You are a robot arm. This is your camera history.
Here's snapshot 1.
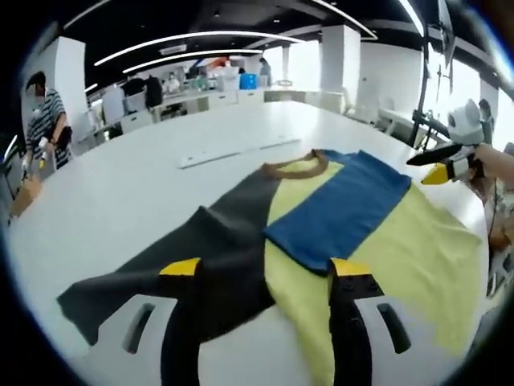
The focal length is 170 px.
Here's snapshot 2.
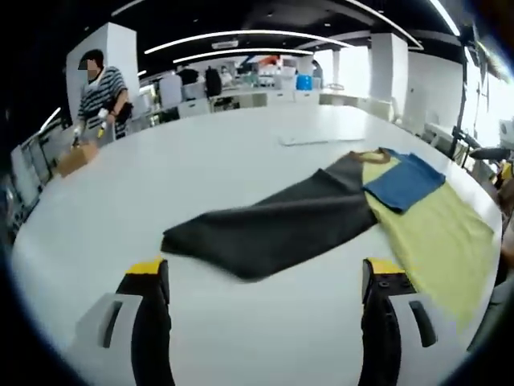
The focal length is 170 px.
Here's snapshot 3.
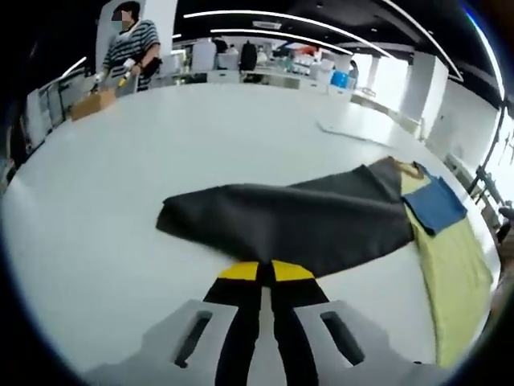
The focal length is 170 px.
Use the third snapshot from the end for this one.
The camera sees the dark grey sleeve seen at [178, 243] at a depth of 16.8 centimetres.
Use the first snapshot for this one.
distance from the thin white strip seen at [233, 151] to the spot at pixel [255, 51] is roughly 651.8 centimetres
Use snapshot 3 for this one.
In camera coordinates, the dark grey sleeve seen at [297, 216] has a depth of 15.5 centimetres.
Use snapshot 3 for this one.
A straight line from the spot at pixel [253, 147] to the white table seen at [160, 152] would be 15.8 centimetres long.
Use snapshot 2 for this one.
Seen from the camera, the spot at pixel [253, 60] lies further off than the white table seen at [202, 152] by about 421.0 centimetres.
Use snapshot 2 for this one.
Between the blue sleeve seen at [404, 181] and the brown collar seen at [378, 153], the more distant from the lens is the brown collar.
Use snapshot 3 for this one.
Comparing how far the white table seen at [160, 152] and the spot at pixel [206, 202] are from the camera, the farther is the white table seen at [160, 152].
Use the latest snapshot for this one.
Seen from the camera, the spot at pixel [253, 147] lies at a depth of 26.5 centimetres.
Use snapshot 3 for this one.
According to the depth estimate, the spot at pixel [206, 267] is 12.5 centimetres from the camera.
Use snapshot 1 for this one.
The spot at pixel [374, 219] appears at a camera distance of 19.4 centimetres.
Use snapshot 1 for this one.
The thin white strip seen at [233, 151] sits 36.0 centimetres from the camera.
